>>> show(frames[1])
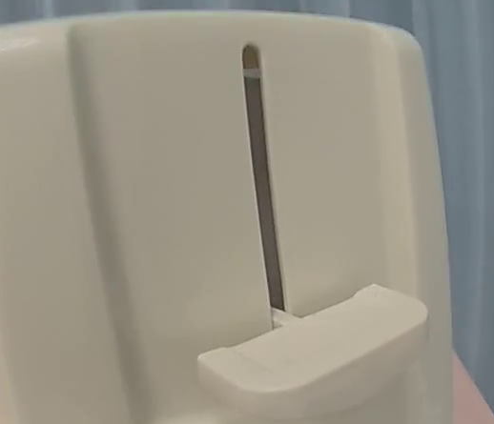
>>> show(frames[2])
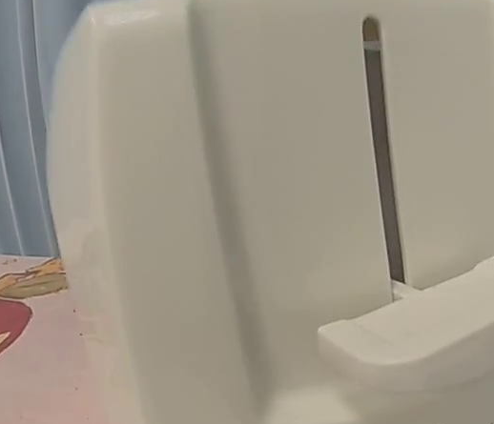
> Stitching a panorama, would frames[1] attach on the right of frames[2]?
yes
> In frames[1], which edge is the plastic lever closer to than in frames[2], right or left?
left
